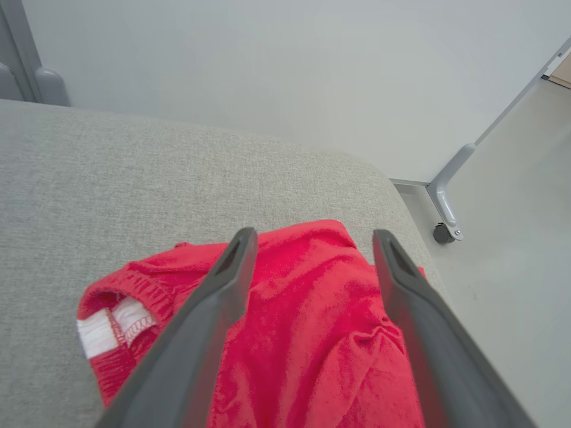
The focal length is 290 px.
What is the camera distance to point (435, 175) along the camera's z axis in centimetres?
84.2

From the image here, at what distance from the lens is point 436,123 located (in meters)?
0.689

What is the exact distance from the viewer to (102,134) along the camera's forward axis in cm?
29.1

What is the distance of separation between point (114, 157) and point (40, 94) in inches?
15.68

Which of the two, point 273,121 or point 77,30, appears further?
point 273,121

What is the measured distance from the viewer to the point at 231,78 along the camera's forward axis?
0.541 m

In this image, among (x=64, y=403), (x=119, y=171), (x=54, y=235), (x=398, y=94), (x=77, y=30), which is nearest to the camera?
(x=64, y=403)

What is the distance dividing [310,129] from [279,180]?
368 mm

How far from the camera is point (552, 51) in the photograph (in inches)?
22.63

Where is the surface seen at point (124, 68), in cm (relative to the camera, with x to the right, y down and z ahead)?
(-27.2, -24.7, 50.6)

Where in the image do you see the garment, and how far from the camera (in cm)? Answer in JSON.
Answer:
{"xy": [310, 339], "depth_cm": 16.0}

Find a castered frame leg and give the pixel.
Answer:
[446, 205]

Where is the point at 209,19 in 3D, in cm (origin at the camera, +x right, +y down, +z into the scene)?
(-12.0, -30.7, 46.6)

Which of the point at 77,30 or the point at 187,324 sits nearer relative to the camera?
the point at 187,324

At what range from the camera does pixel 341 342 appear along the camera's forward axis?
16.0cm

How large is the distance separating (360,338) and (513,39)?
2.301 feet

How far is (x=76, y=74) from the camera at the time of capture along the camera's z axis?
50.8 centimetres

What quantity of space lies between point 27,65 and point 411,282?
0.665 metres

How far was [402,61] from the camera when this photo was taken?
55.9 centimetres
